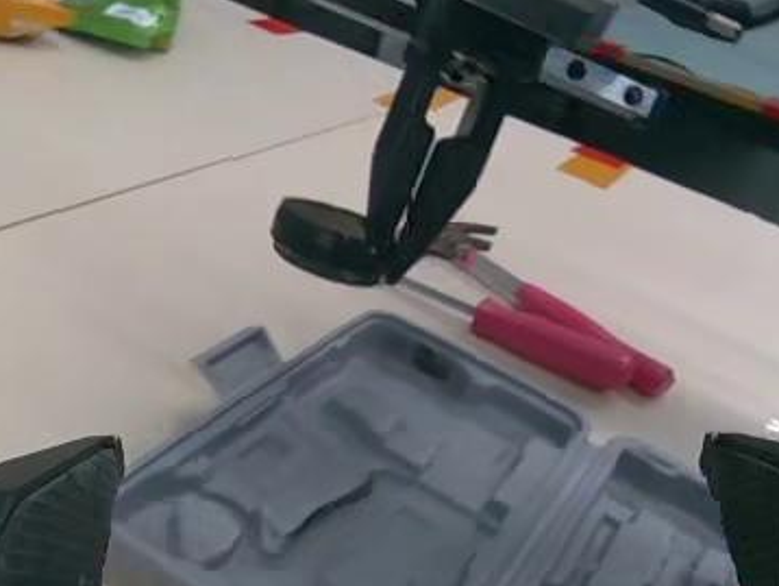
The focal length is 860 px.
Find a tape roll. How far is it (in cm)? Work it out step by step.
Pixel: (327, 240)
Opposite edges: (273, 225), (381, 258)
Size in the image = √((381 - 273)² + (258 - 225)²) = 113 px
True size ≈ 4.2 cm
Depth = focal length · true size / size in the image = 860 · 4.2 / 113 = 32.0 cm
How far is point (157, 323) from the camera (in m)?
0.397
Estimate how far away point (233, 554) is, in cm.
28.0
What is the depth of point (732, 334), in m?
0.536
